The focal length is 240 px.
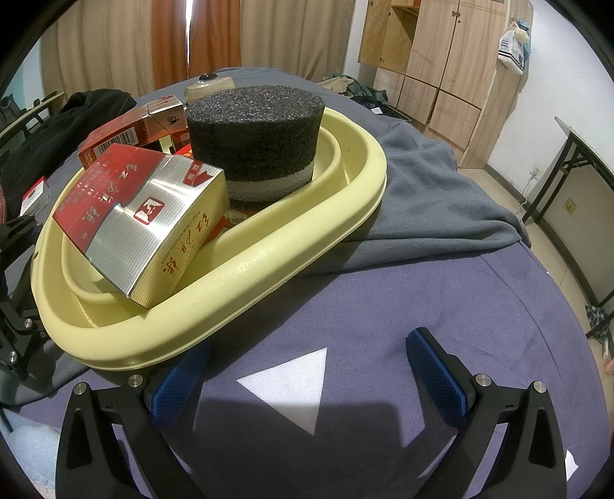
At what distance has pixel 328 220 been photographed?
0.298 feet

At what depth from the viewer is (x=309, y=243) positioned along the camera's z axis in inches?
3.40

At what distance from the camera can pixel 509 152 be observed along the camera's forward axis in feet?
3.98

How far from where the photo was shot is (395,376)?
0.330 feet

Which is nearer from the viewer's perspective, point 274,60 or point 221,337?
point 221,337

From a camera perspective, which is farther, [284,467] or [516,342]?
[516,342]

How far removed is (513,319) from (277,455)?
15.9 centimetres

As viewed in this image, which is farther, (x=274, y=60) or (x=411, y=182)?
(x=274, y=60)

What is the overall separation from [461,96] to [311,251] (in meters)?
1.71

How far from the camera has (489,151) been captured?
51.82 inches

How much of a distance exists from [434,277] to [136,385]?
160 millimetres

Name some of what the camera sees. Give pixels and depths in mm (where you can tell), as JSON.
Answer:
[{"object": "tilted red box", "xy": [142, 227], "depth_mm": 70}, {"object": "tall foam block", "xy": [257, 134]}]

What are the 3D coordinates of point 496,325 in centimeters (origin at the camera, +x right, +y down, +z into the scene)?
(11.4, 3.5, 11.8)

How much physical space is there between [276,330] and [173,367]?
0.05 meters

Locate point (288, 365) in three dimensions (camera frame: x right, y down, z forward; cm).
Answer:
(-1.0, 4.2, 10.1)

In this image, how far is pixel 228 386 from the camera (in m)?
0.09

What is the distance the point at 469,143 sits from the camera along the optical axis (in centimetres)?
117.8

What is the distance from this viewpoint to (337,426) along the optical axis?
8.7 centimetres
